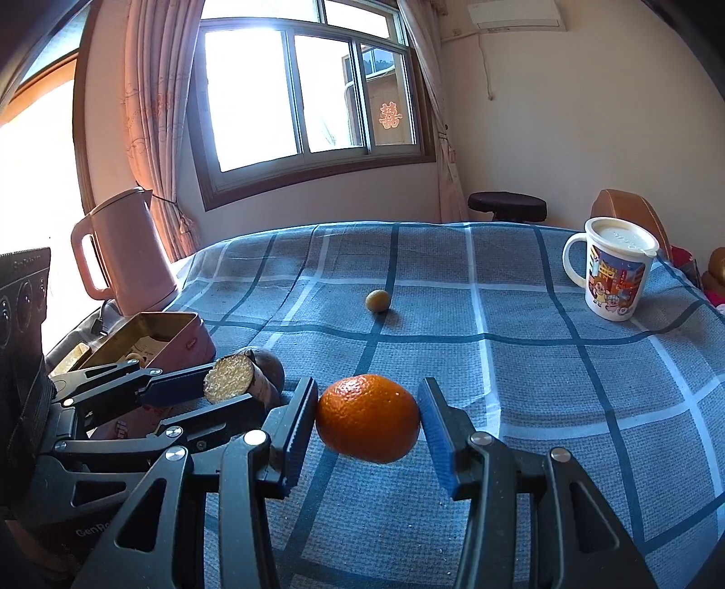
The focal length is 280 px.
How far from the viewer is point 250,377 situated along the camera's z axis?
0.427 feet

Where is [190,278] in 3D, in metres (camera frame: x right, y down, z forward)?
(-0.343, -0.066, 0.466)

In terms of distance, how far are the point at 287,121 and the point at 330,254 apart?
4.363ft

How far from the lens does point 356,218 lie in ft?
5.494

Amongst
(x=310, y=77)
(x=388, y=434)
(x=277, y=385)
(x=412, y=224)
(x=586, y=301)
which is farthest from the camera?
(x=310, y=77)

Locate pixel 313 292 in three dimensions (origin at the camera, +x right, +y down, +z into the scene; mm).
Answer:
(-66, -25, 348)

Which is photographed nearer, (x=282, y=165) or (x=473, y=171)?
(x=282, y=165)

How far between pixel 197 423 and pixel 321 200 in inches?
59.85

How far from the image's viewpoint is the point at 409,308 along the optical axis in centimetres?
30.5

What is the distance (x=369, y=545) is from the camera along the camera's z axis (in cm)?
10.8

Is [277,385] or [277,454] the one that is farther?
[277,385]

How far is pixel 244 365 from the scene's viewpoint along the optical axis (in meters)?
0.136

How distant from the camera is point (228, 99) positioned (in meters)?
0.939

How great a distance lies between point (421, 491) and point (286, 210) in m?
1.413

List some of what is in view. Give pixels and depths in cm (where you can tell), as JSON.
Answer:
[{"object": "pink kettle", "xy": [122, 258]}, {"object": "tin box", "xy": [150, 335], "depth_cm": 31.0}, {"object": "lidded cartoon mug", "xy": [611, 267]}]

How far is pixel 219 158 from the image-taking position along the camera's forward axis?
1047 mm

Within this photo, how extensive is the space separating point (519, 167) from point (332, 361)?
2403 mm

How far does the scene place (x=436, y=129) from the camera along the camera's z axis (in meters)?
1.907
